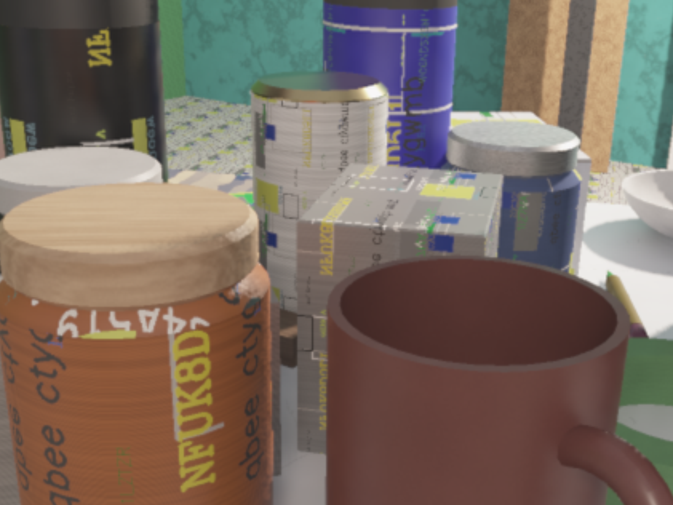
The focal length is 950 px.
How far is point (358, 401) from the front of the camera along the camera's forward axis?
8.51 inches

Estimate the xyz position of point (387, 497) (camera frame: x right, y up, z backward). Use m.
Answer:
(0.012, -0.057, -0.216)

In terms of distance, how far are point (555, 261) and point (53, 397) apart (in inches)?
10.71

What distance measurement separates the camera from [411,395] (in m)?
0.205

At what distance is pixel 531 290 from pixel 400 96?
11.19 inches

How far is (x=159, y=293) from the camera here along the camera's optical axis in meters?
0.233

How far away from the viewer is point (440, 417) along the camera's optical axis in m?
0.203

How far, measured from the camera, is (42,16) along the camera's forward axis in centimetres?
41.8

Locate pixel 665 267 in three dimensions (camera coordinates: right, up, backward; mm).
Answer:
(203, -9, -578)

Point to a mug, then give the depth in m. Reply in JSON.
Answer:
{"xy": [485, 480], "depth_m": 0.206}

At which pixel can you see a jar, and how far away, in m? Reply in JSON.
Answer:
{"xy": [139, 408], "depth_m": 0.238}

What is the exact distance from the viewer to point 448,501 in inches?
8.24

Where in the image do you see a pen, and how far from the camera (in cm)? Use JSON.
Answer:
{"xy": [617, 290], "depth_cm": 51.7}

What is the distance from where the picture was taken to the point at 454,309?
0.269 meters

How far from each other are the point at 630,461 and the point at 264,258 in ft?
0.979

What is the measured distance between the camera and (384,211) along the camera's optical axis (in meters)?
0.352
